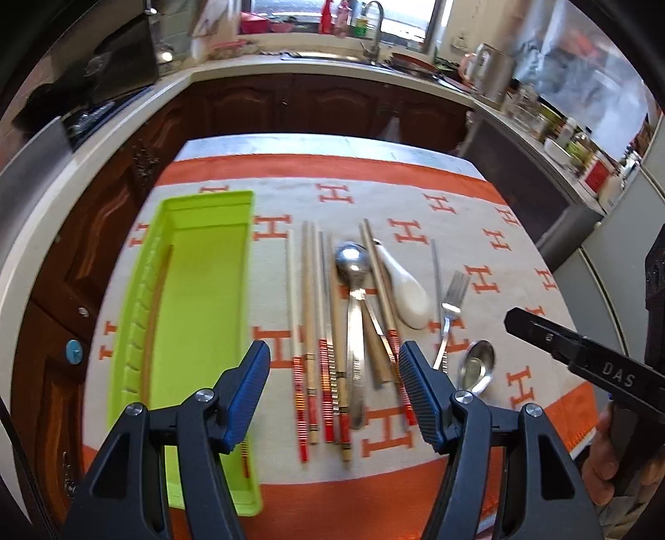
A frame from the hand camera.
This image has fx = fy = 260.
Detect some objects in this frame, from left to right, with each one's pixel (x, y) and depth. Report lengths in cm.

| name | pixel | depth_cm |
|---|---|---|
| wooden chopstick | [151, 329] | 20.3 |
| green plastic tray | [182, 324] | 21.7 |
| wooden chopstick | [320, 303] | 25.1 |
| wooden chopstick | [325, 248] | 29.4 |
| metal spoon | [352, 263] | 27.3 |
| wooden chopstick | [392, 336] | 23.2 |
| white ceramic spoon | [412, 302] | 25.2 |
| metal fork | [449, 309] | 26.8 |
| metal spoon | [475, 372] | 22.9 |

